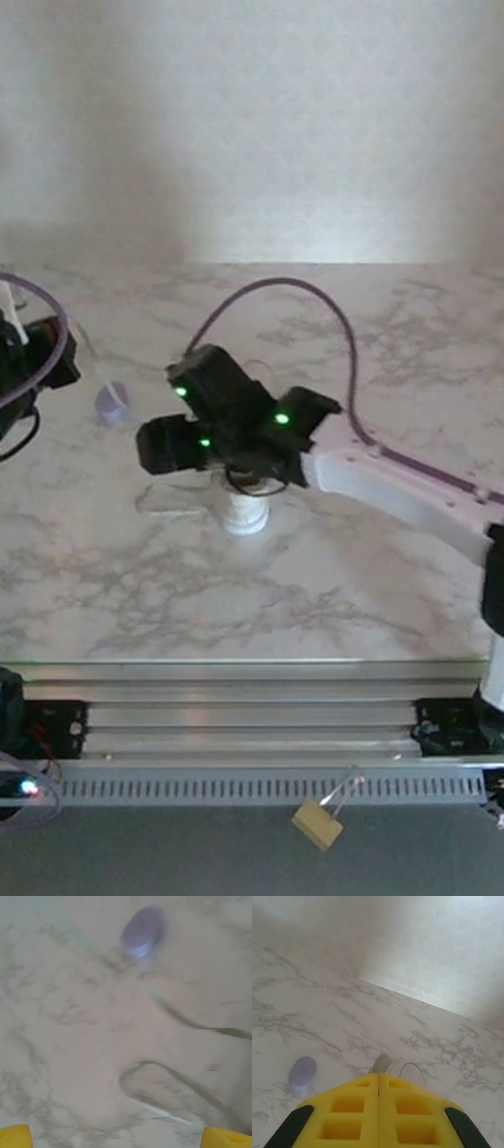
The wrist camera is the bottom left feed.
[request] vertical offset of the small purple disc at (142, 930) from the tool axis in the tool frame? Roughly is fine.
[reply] 3 inches up
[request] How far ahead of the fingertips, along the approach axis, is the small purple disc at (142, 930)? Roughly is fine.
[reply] 10 inches
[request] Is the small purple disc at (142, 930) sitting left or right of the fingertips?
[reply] right
